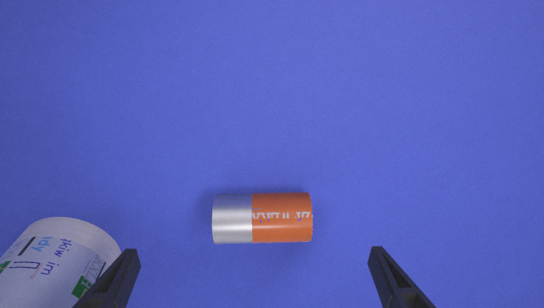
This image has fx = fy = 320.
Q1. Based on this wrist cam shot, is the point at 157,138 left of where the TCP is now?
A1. Yep

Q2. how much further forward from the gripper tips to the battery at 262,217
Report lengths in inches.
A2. 0.8

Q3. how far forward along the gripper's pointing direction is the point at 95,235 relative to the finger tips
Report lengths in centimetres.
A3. 3.5

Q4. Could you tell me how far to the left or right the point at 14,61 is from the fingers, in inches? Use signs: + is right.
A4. -4.0

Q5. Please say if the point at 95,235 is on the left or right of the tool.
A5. left

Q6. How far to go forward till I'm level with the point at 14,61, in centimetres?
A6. 4.3

